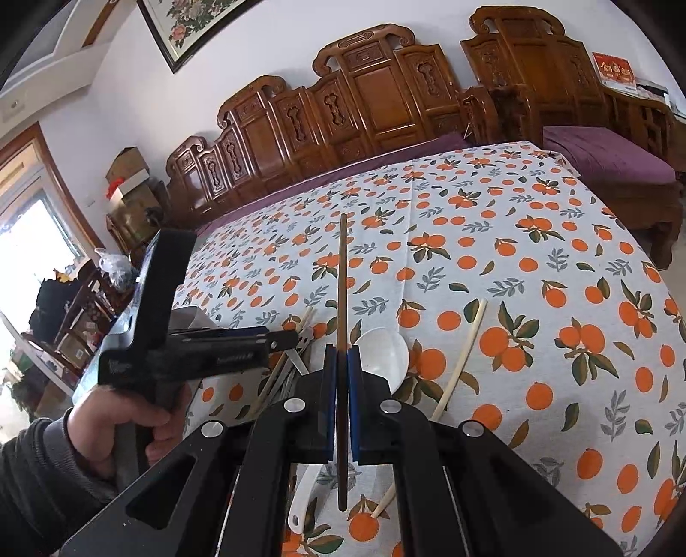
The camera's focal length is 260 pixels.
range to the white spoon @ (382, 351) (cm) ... 20.0
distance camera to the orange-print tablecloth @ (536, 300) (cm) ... 18.5
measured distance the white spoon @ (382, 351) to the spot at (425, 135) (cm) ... 115.5
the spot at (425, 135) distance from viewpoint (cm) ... 100.9
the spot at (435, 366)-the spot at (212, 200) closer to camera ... spot at (435, 366)
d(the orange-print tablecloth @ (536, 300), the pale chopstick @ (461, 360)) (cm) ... 9.1
